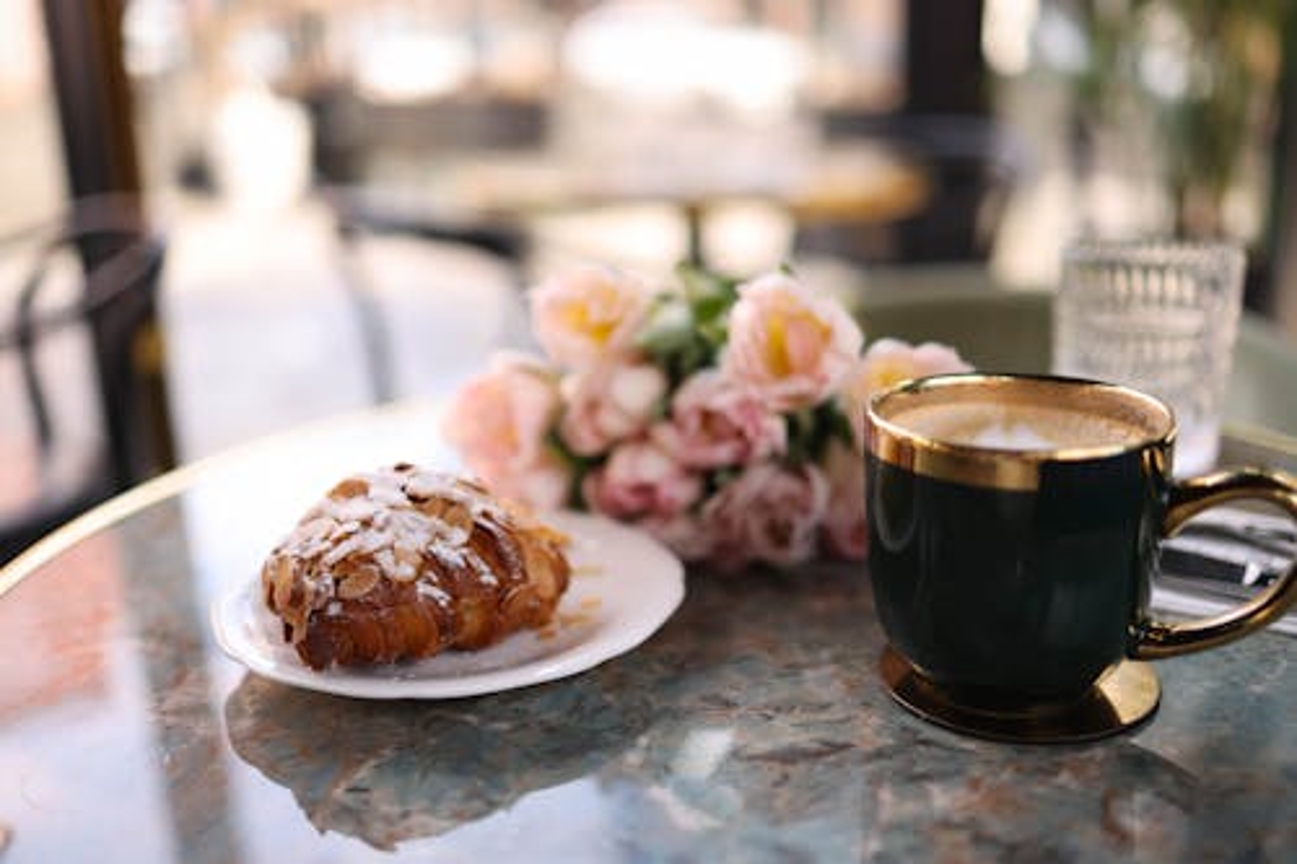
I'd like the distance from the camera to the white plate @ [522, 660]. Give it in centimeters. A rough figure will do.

70 cm

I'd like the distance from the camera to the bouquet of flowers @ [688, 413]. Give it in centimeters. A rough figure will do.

77 cm

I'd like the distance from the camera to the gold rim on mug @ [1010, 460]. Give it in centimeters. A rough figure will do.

62 cm

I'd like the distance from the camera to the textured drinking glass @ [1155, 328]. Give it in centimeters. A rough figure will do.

92 cm

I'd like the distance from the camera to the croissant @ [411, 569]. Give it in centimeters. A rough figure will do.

68 cm

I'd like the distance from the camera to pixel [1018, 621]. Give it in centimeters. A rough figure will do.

64 cm

